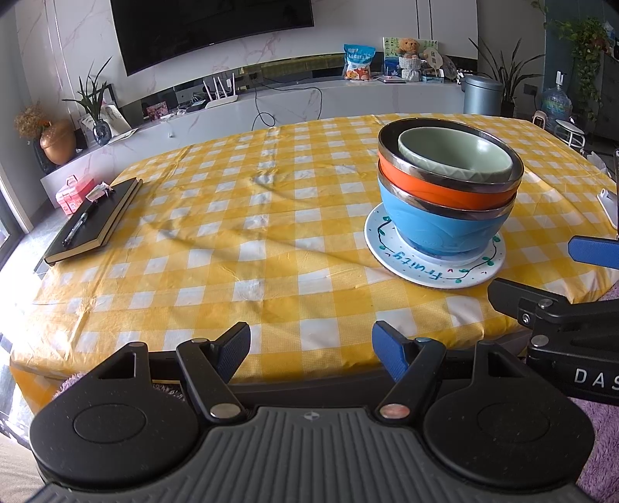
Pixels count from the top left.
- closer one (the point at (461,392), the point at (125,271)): the point at (461,392)
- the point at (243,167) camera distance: 0.479 meters
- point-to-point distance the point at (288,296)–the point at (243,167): 0.310 meters
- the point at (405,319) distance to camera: 0.226 meters
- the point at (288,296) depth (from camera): 0.258 meters
